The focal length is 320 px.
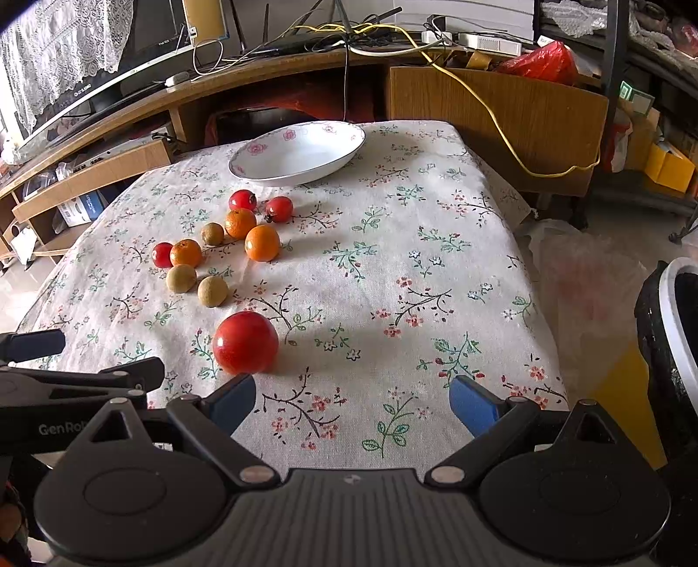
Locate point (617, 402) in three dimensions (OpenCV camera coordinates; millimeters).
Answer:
(371, 139, 326)

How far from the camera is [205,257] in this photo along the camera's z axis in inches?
11.85

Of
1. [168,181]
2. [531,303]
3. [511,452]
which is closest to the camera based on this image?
[511,452]

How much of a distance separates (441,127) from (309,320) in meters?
0.39

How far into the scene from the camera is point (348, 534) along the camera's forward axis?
4.2cm

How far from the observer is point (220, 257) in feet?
0.98

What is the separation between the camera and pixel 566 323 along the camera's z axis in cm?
46.7

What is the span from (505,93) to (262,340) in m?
0.53

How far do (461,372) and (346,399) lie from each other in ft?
0.24

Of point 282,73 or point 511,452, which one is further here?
point 282,73

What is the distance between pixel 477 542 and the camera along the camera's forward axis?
0.04 metres

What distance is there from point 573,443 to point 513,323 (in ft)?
0.51

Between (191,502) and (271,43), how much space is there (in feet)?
2.46

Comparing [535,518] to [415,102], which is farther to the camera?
[415,102]

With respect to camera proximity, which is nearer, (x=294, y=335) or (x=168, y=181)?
(x=294, y=335)

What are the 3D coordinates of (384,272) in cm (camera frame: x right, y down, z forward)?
(2.6, -2.4, 25.3)

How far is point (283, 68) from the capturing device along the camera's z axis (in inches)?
16.65

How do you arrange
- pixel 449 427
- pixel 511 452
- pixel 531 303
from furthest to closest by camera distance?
1. pixel 531 303
2. pixel 449 427
3. pixel 511 452

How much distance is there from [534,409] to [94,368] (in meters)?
0.31

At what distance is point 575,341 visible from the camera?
44.8 centimetres

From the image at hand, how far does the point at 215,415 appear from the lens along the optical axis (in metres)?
0.09

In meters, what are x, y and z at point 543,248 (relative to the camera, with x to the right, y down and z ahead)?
(0.388, -0.111, 0.572)

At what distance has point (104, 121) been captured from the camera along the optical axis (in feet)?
1.50
